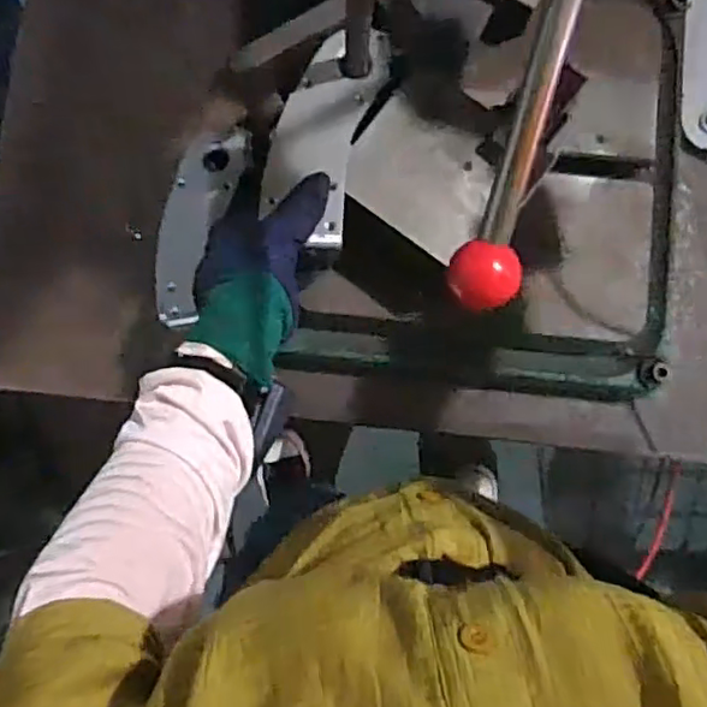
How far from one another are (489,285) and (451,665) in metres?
0.144

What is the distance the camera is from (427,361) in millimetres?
653

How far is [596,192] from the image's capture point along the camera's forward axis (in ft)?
1.990

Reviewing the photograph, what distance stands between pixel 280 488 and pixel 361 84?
0.941m

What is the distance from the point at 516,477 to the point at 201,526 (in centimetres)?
107.1

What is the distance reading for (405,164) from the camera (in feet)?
1.760

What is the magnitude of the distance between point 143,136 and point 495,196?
49.1 cm

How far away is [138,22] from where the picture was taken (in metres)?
0.683

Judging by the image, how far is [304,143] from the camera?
53.2 centimetres

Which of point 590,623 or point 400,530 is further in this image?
point 400,530

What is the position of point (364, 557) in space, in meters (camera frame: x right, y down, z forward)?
(0.006, 0.118, 0.419)

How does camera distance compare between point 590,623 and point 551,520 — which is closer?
point 590,623

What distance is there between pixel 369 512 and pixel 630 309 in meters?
0.294

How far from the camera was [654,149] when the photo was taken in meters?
0.627

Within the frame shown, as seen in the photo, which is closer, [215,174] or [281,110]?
[281,110]

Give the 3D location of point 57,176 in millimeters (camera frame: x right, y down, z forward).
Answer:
(-278, -167, 662)

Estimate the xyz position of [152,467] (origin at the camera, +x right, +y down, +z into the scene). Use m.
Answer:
(-0.119, 0.067, 0.423)

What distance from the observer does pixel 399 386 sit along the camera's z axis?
657 mm

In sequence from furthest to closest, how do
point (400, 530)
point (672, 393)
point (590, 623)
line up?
point (672, 393), point (400, 530), point (590, 623)

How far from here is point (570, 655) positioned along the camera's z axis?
261 millimetres

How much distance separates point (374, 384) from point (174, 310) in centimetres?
18.9

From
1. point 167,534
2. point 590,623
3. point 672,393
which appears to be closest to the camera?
point 590,623

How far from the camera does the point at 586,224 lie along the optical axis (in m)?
0.607
